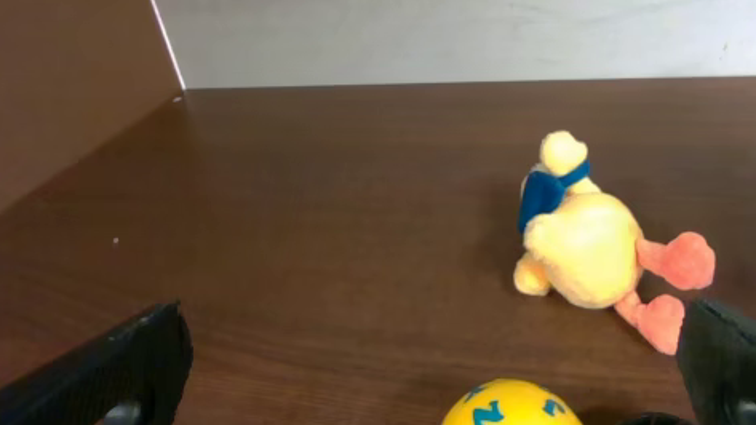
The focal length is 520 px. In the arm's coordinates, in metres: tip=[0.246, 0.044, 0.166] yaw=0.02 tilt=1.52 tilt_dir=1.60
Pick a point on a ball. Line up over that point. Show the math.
Ball: pixel (509, 406)
Going straight down, the gripper lands: below the picture
Gap right in the picture: about 0.015 m
Gap up in the picture: about 0.059 m
Picture right, in the arm's axes = (cos(yaw), sin(yaw)) = (cos(0.02), sin(0.02)) = (1.000, 0.020)
Picture up, in the arm's axes = (-sin(yaw), cos(yaw)) = (-0.020, 1.000)
Move = gap right * picture right + gap up * picture up = 0.015 * (1.000, 0.020) + 0.059 * (-0.020, 1.000) = (0.014, 0.059) m
Target = tip + move = (0.246, 0.044) + (0.014, 0.059) = (0.260, 0.103) m
Distance to move = sqrt(0.014^2 + 0.059^2) = 0.061 m
Lined up before moving (within 0.02 m)? 0.061 >= 0.02, so no
